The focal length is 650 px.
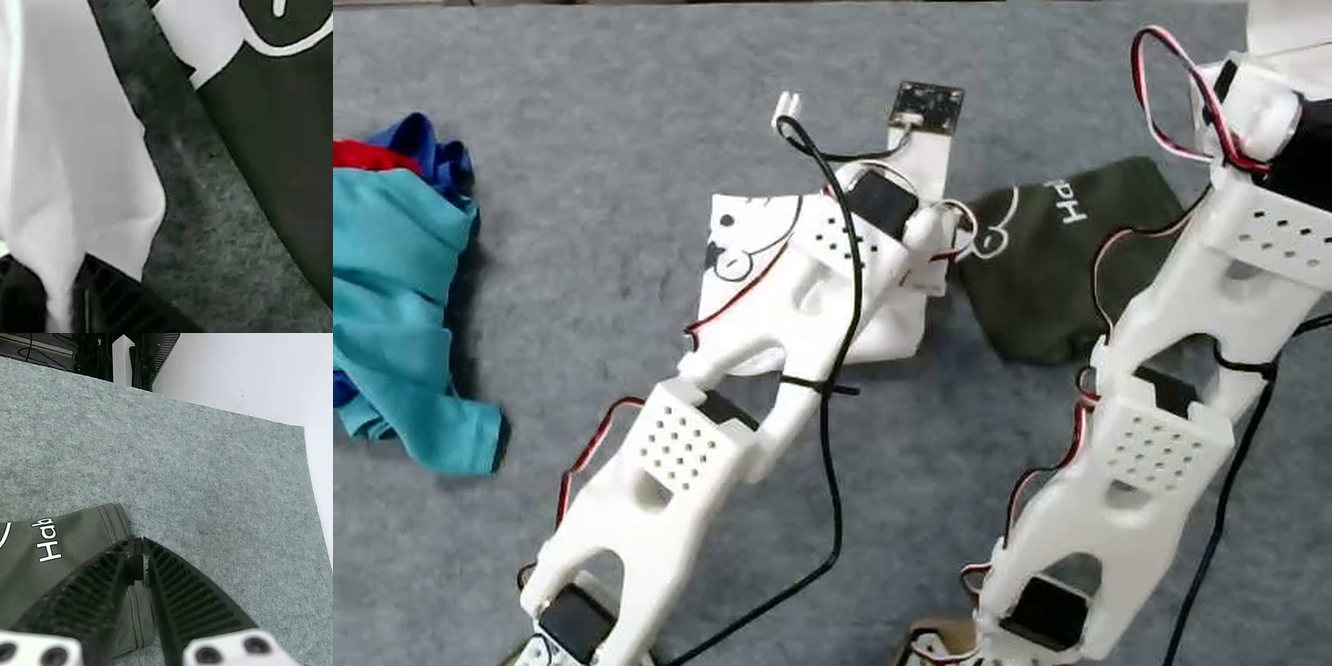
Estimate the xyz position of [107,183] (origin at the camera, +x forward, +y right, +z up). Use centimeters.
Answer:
(14.1, -1.3, -0.4)

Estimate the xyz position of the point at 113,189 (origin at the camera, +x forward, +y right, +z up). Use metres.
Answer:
(0.142, -0.012, -0.005)

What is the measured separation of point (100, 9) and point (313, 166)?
0.200ft

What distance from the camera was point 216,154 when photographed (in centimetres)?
16.5

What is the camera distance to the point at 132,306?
110 millimetres

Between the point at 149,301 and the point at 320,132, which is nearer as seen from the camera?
the point at 149,301

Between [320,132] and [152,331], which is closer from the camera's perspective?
[152,331]

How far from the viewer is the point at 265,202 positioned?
15.6 centimetres

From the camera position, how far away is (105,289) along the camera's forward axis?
116 millimetres

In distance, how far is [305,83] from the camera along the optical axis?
0.496 feet

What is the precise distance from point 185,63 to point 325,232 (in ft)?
0.167

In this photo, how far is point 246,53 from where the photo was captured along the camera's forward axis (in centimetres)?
14.8

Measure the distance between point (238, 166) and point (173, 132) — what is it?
0.059ft

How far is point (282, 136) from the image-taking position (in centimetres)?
15.2

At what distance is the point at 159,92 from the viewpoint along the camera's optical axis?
0.159 meters

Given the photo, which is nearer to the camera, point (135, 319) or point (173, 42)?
point (135, 319)

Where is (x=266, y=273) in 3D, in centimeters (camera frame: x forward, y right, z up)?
(17.1, 2.5, -2.7)

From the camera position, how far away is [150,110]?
159 millimetres

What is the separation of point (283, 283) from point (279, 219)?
23 millimetres
